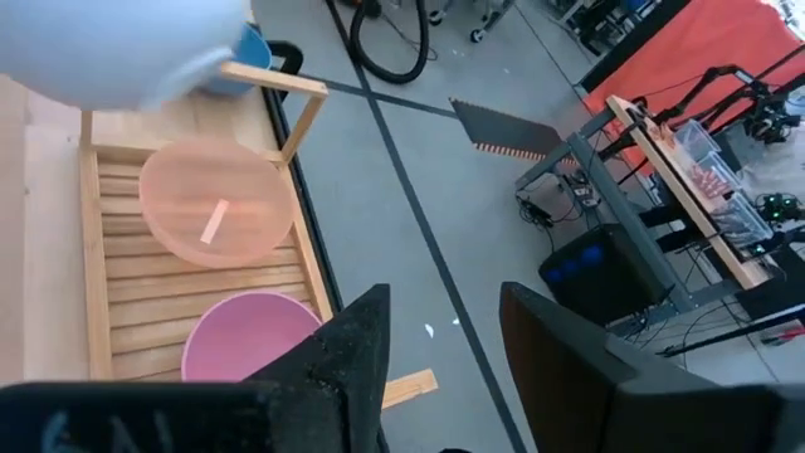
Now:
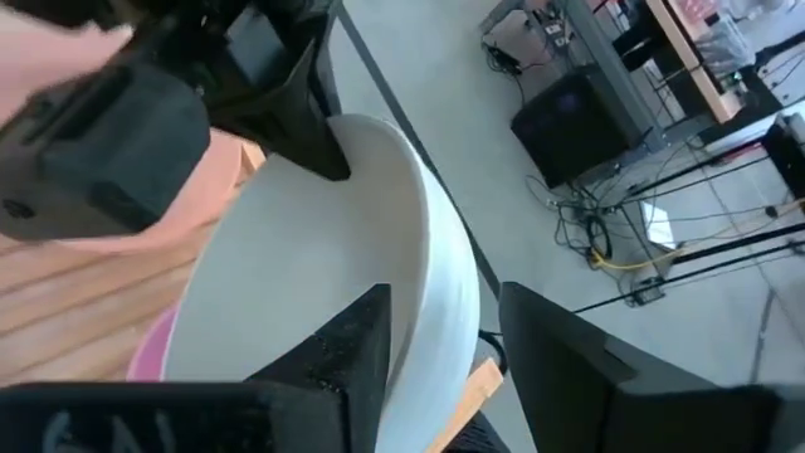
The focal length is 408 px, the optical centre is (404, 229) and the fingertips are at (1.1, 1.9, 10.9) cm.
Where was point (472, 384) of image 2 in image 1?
[409, 380]
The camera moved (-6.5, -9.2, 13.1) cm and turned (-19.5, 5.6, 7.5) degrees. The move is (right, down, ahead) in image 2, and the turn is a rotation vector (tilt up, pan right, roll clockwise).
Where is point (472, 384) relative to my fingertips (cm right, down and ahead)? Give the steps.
Match in image 1: (409, 380)
Lens distortion: small
With the camera's turn undone = (409, 380) rotated by (19.5, -5.6, -7.5) degrees = (379, 236)
Shift in y = 236 - 384 = -148 px
Pixels from centre = 236 - 229 = 7 px
Depth = (focal length · move down - pixels from centre · move ahead) / shift = (408 · (-9.2) - 7 · 13.1) / (-148) = (-3753.6 - 91.7) / (-148) = -3845.3 / (-148) = 26.0 cm
Right of the camera = (x - centre x) · depth / focal length = (472 - 404) · 26.0 / 408 = 4.3 cm
Down from the camera = (y - centre y) · depth / focal length = (384 - 229) · 26.0 / 408 = 9.9 cm
From the fingertips = (right, down, depth) - fingertips = (4.3, 9.9, 26.0) - (1.1, 1.9, 10.9) = (3.2, 8.0, 15.1) cm
Between the fingers? no
